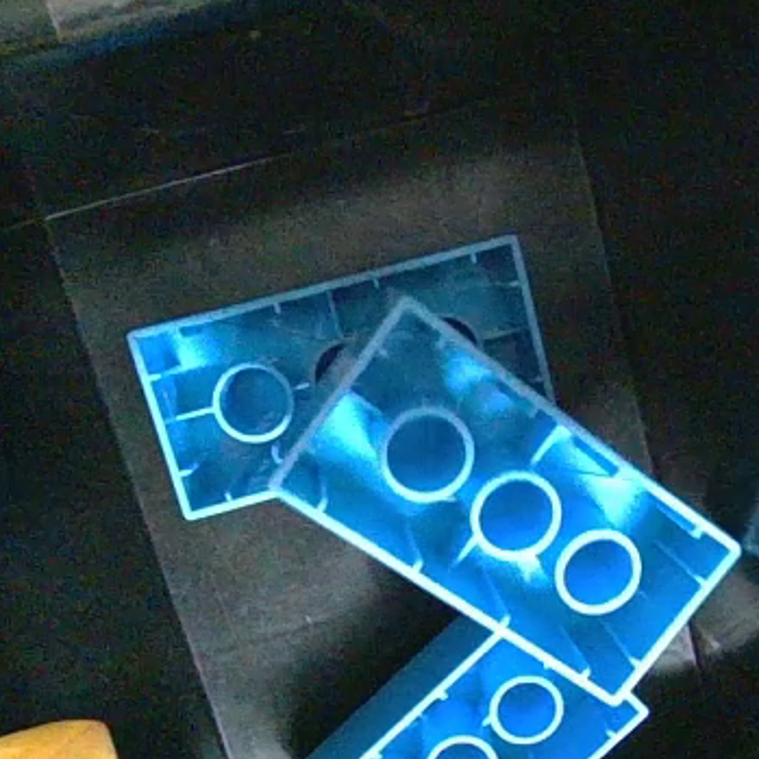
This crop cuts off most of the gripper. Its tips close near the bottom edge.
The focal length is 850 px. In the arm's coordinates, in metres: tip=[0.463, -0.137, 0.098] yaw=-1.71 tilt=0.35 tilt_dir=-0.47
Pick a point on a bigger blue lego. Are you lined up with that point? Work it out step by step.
Bigger blue lego: at (431, 459)
Going straight down, the gripper lands at: (424, 573)
Error right in the image: about -0.001 m
Error up in the image: about 0.028 m
Image right, in the arm's axes = (cos(yaw), sin(yaw)) = (cos(-1.71), sin(-1.71)) = (-0.139, -0.990)
Image up, in the arm's axes = (-sin(yaw), cos(yaw)) = (0.990, -0.139)
Move = error right * image right + error up * image up = -0.001 * (-0.139, -0.990) + 0.028 * (0.990, -0.139) = (0.028, -0.003) m
New position = tip + move = (0.463, -0.137) + (0.028, -0.003) = (0.491, -0.140) m
Distance to move = sqrt(0.028^2 + (-0.003)^2) = 0.028 m
Lined up (within 0.02 m)? 0.028 >= 0.02, so no
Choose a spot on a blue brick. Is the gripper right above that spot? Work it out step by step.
Blue brick: at (475, 738)
Going straight down, the gripper lands at: (424, 573)
Error right in the image: about 0.006 m
Error up in the image: about -0.022 m
Image right, in the arm's axes = (cos(yaw), sin(yaw)) = (cos(-1.71), sin(-1.71)) = (-0.139, -0.990)
Image up, in the arm's axes = (-sin(yaw), cos(yaw)) = (0.990, -0.139)
Move = error right * image right + error up * image up = 0.006 * (-0.139, -0.990) + (-0.022) * (0.990, -0.139) = (-0.023, -0.003) m
New position = tip + move = (0.463, -0.137) + (-0.023, -0.003) = (0.440, -0.140) m
Distance to move = sqrt((-0.023)^2 + (-0.003)^2) = 0.023 m
Lined up (within 0.02 m)? 0.023 >= 0.02, so no
